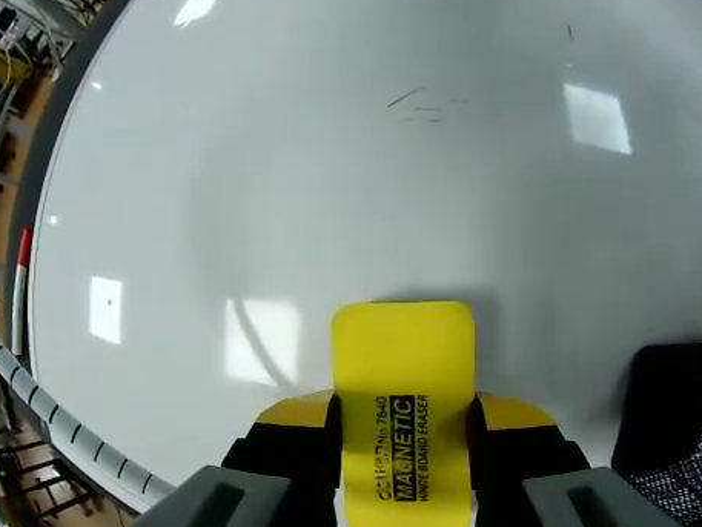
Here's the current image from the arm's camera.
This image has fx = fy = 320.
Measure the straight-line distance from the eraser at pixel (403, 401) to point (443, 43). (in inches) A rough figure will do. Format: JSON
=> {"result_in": 7}
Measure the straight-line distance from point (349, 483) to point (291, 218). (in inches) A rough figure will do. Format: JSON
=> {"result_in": 4}
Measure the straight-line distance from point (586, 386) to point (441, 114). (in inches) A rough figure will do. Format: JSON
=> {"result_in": 6}
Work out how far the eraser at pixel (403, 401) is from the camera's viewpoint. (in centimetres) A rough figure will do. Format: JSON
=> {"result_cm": 9}
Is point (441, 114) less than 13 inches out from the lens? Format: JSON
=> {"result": true}
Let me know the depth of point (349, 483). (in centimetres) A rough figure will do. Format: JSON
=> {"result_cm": 9}
